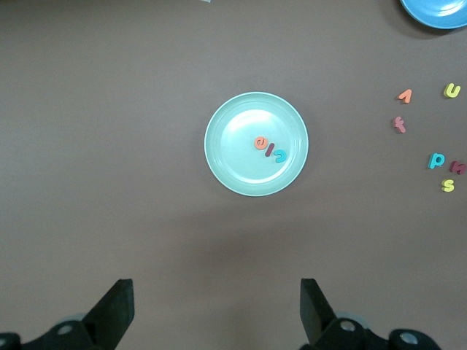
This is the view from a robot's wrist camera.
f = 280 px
Q1. Let's figure out how wide the green plate is. Report lengths in centimeters. Just the number.
A1. 19.8

Q2. Guess how far the green plate is from the lens. Report lengths in centimeters. Just the number.
A2. 55.9

